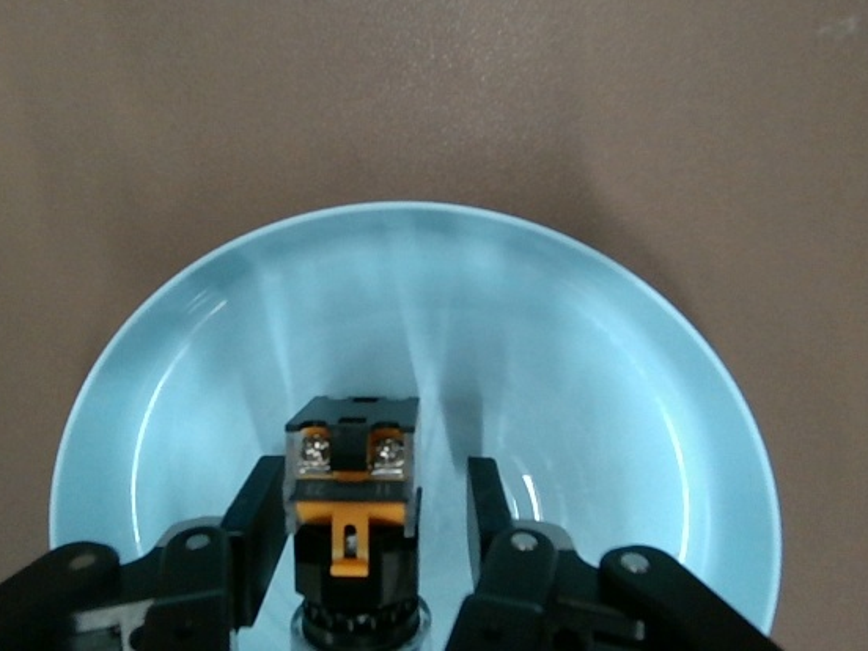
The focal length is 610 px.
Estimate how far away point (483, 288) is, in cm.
15.8
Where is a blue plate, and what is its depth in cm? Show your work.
Pixel: (546, 364)
Edge pixels: (116, 336), (777, 513)
Apparent size = sqrt((777 - 116)**2 + (513 - 336)**2) = 684 px
Real size ~ 16.9 cm
Distance = focal length * real size / apparent size = 610 * 16.9 / 684 = 15.1 cm
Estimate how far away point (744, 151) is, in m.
0.156
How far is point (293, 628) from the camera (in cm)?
14.5
